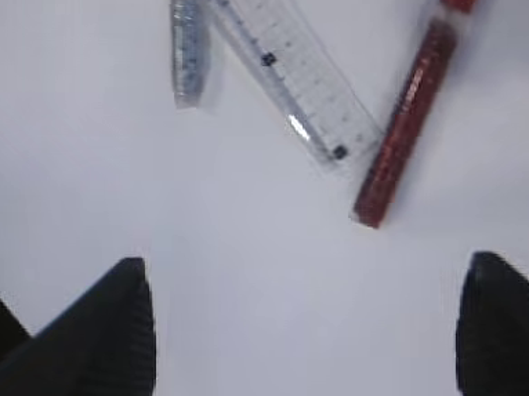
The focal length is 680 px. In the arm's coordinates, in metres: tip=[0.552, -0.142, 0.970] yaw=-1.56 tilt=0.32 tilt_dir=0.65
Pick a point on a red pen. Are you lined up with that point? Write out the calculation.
Red pen: pixel (417, 97)
Where the gripper would land: (374, 121)
Offset right in the picture ≈ 0.018 m
Offset up in the picture ≈ 0.012 m
Picture right, in the arm's axes = (cos(yaw), sin(yaw)) = (cos(-1.56), sin(-1.56)) = (0.011, -1.000)
Picture up, in the arm's axes = (-sin(yaw), cos(yaw)) = (1.000, 0.011)
Move = offset right × picture right + offset up × picture up = 0.018 × (0.011, -1.000) + 0.012 × (1.000, 0.011) = (0.012, -0.018) m
New position = tip + move = (0.552, -0.142) + (0.012, -0.018) = (0.564, -0.160) m
Length of the move = √(0.012² + (-0.018)²) = 0.022 m
Lined up (within 0.02 m)? 0.022 ≥ 0.02, so no
